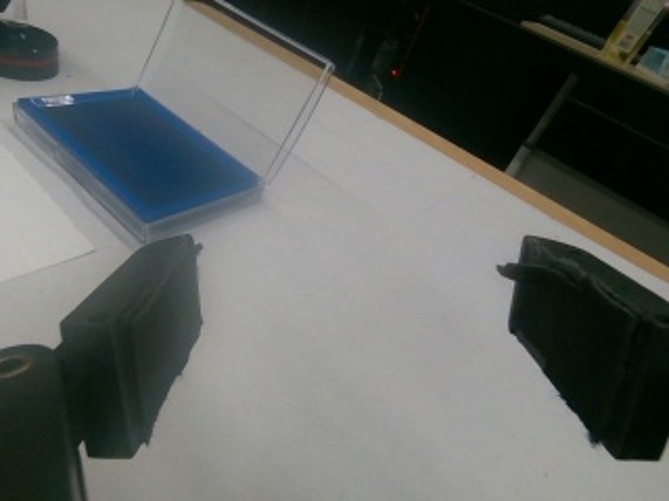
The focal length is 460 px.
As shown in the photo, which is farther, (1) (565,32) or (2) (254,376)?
(1) (565,32)

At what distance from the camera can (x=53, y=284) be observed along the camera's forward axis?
0.634 feet

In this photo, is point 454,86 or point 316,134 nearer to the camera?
point 316,134

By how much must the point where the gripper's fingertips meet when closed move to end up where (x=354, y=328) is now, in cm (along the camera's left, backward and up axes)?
(-0.5, -12.0, -3.2)

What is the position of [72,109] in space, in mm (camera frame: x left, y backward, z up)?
(164, -276, 88)

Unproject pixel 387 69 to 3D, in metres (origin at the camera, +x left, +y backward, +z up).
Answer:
(-0.227, -1.952, 0.775)

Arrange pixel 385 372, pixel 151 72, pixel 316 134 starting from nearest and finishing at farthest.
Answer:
1. pixel 385 372
2. pixel 151 72
3. pixel 316 134

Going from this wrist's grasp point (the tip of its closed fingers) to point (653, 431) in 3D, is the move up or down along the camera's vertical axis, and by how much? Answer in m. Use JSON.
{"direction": "down", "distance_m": 0.019}

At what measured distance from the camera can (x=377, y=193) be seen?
35.2 centimetres

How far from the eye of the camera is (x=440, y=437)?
0.199m

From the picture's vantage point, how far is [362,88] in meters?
1.910

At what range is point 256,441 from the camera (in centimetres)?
17.0

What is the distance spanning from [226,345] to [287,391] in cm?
3.4

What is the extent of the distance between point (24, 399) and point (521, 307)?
9.0 centimetres

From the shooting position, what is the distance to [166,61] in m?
0.318

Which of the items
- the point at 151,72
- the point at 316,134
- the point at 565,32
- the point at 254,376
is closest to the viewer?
the point at 254,376

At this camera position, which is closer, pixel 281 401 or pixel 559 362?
pixel 559 362

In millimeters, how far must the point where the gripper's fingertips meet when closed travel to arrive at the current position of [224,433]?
94

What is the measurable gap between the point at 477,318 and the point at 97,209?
224 mm

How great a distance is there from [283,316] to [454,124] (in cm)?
179.7

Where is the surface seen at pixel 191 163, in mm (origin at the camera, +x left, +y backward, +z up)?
(87, -273, 53)

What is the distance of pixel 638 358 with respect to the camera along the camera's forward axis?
0.225ft

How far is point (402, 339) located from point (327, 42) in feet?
5.185

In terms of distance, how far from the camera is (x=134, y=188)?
238 millimetres

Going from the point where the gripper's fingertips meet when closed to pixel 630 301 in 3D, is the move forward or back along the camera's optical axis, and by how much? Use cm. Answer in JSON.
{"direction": "back", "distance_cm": 4.0}

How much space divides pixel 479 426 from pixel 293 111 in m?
0.201

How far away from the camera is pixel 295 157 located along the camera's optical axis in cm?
35.5
